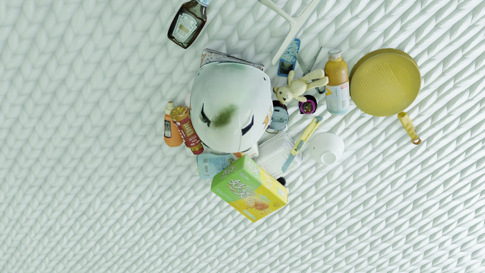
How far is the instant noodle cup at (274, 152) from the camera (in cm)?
116.0
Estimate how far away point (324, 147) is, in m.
1.103
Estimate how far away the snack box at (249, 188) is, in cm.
114.5
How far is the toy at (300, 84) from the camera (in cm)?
99.3
